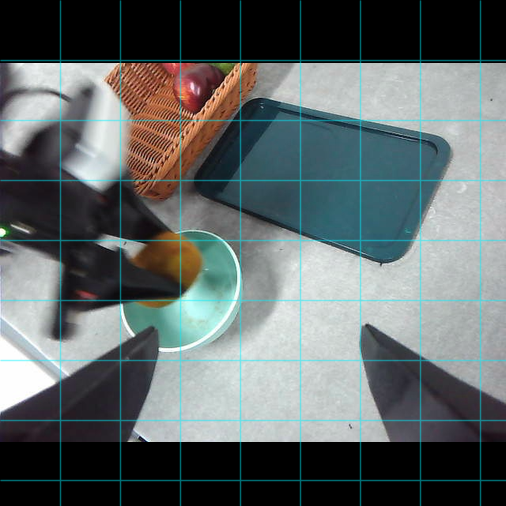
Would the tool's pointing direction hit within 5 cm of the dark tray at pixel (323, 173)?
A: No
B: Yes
A: No
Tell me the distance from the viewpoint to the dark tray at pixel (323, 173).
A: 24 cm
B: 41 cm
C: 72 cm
B: 41 cm
